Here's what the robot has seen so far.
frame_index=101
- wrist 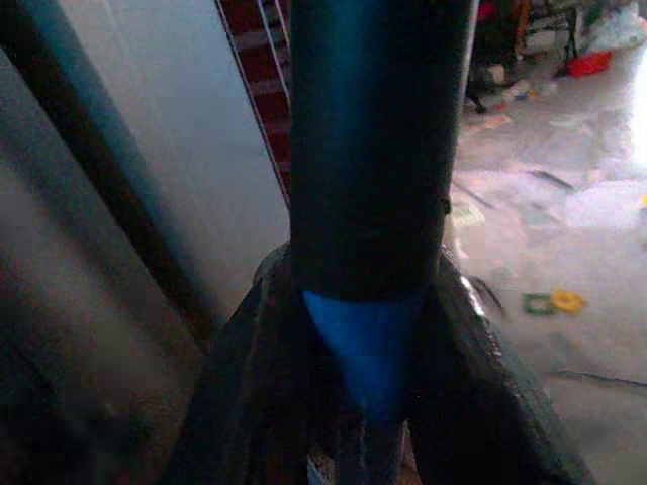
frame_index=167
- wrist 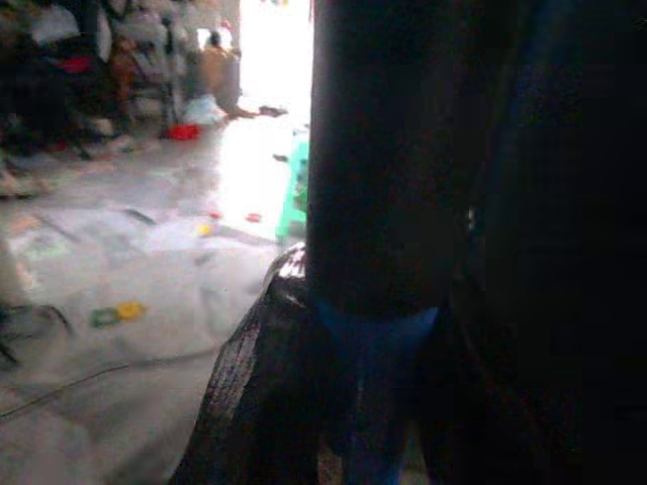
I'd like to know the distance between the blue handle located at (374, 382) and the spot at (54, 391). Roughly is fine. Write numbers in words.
one hundred seventeen centimetres
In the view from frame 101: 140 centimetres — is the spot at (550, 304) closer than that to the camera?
yes
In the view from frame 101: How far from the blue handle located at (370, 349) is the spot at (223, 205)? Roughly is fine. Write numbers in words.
sixty-one centimetres
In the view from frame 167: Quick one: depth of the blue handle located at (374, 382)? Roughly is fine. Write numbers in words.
seven centimetres
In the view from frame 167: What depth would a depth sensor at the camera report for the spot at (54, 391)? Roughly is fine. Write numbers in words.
ninety-eight centimetres
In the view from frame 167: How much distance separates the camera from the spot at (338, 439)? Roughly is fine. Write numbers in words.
eight centimetres
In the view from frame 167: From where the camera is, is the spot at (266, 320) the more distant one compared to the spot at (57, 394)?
no
